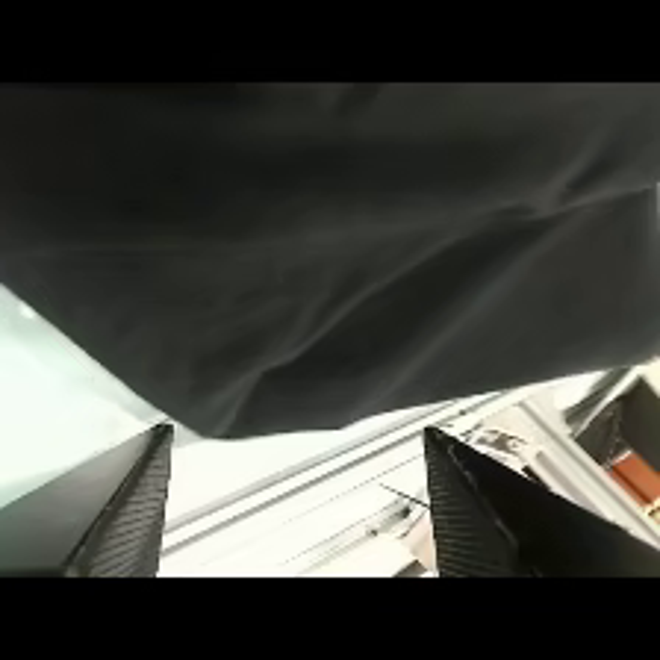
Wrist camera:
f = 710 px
Q1. So how far away from us is point (x=19, y=148) in this picture? Reply in plain English.
A1. Roughly 12.6 cm from the viewpoint.

Q2. i need the depth for point (x=620, y=216)
Reply in plain English.
A2. Its depth is about 31.0 cm.

Q3. Could you check which is nearer to the camera, point (x=151, y=131) or point (x=302, y=384)? Reply in plain English.
A3. Going with point (x=151, y=131).

Q4. Of the two, point (x=505, y=372) and point (x=113, y=160), which is closest to the camera? Reply in plain English.
A4. Point (x=113, y=160), it seems.

Q5. Please tell me the depth of point (x=357, y=304) as seen from the camera. Reply in plain English.
A5. I'd estimate 23.7 cm.

